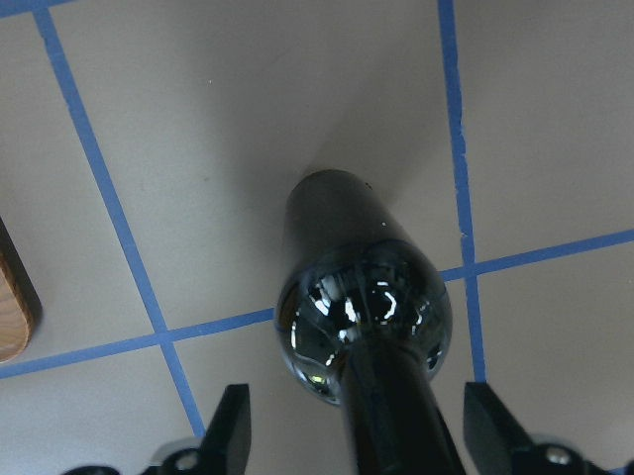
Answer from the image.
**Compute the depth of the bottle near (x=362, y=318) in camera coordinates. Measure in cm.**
16.4 cm

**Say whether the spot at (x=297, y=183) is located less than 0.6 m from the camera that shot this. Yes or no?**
yes

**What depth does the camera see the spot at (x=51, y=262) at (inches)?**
12.9 in

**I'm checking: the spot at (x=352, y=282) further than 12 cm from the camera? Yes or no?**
yes

